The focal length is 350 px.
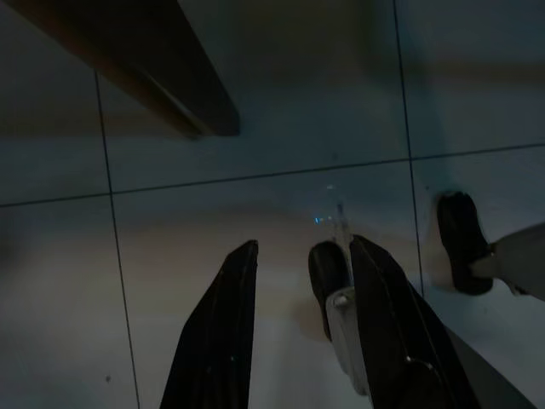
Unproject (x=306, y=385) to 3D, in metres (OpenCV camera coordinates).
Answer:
(0.063, 0.349, 0.662)

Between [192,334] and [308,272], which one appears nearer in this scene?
[192,334]

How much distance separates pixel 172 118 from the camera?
53.5 cm

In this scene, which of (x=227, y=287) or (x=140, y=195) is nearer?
(x=227, y=287)

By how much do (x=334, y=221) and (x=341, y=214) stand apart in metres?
0.019

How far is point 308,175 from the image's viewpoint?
2.139 feet

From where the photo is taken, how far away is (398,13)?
0.647 meters

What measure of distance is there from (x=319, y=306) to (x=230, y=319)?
604mm

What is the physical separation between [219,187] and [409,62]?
43.0 centimetres

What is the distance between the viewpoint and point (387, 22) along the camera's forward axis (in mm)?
647

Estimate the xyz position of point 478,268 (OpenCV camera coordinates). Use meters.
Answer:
(0.362, 0.114, 0.605)

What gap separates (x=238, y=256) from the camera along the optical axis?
0.320 ft

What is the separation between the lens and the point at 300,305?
0.659 meters

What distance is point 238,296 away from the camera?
0.082m

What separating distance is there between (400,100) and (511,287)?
0.388 metres

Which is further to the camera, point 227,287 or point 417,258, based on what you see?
point 417,258

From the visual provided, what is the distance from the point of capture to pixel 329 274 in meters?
0.615

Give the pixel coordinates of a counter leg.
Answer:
[146, 60]
